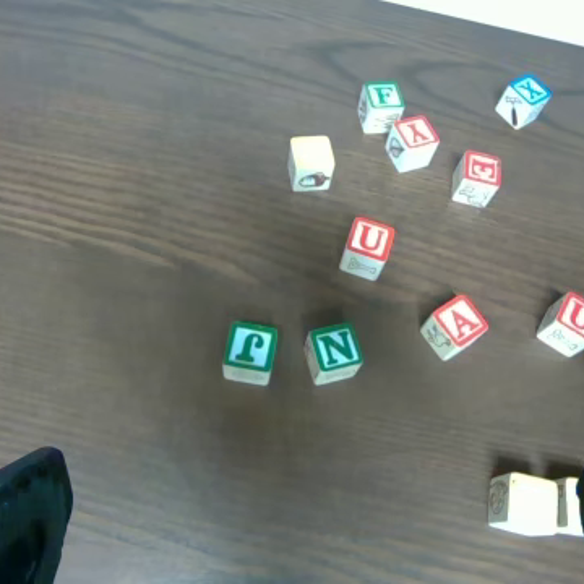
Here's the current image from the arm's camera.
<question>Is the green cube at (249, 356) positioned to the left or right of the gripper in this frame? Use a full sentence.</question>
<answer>Relative to the gripper, the green cube at (249, 356) is on the left.</answer>
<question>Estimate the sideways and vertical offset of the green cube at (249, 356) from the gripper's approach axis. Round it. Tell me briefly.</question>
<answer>Go 4 cm to the left and 11 cm down.</answer>
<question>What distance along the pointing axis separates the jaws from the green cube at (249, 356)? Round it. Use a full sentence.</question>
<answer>In the gripper's forward direction, the gap from the tips to the green cube at (249, 356) measures 21 cm.</answer>
